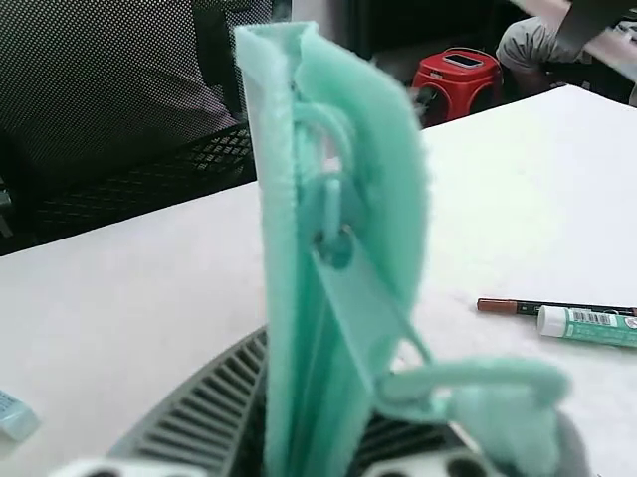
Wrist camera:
Judge whether the spot at pixel x=4, y=304 lies more than 600 mm away from the camera. (Y/N) N.
Does the spot at pixel x=97, y=297 sit beyond the 240 mm mark from the camera? (Y/N) Y.
Check if the spot at pixel x=594, y=426 is closer to camera than the spot at pixel x=260, y=286. (Y/N) Y.
